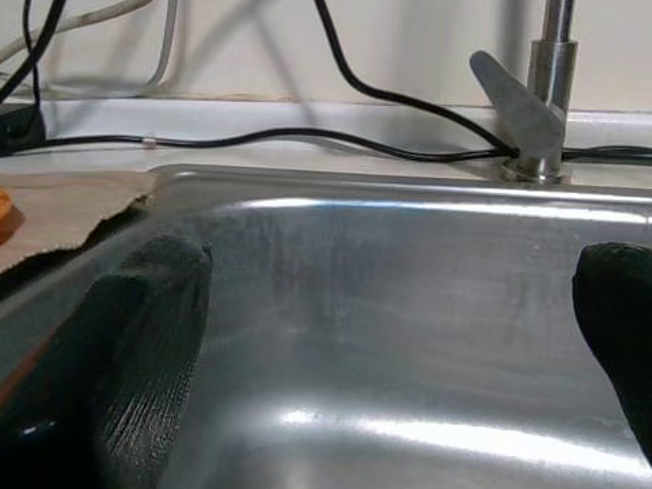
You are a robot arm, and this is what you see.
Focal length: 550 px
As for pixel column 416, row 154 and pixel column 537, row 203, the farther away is pixel column 416, row 154.
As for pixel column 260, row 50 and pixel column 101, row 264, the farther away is pixel column 260, row 50.
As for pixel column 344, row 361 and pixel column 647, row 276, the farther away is pixel column 344, row 361.
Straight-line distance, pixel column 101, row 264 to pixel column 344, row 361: 17.7 centimetres.
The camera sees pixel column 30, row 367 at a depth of 6.3 centimetres.
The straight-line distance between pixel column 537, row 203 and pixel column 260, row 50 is 24.0 centimetres.
